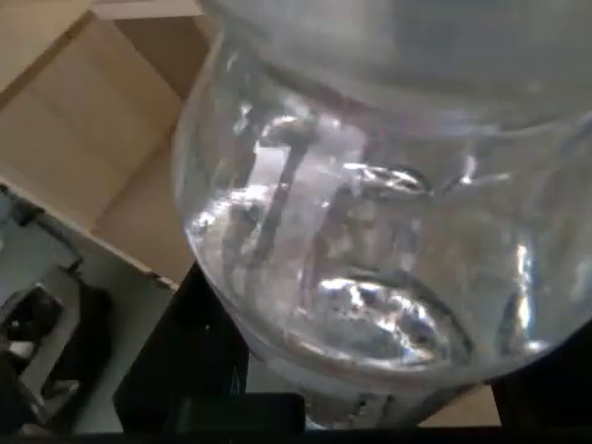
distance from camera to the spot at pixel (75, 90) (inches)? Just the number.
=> 28.4
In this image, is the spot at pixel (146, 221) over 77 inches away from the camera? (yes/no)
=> No.
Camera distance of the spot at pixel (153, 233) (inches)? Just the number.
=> 30.5
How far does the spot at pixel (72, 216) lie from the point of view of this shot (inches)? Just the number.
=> 31.0
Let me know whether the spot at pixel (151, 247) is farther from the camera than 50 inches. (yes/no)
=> No.
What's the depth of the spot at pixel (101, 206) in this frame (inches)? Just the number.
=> 32.5
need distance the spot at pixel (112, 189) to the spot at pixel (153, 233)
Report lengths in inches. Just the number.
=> 5.7
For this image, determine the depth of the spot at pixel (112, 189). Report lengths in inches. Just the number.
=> 32.7
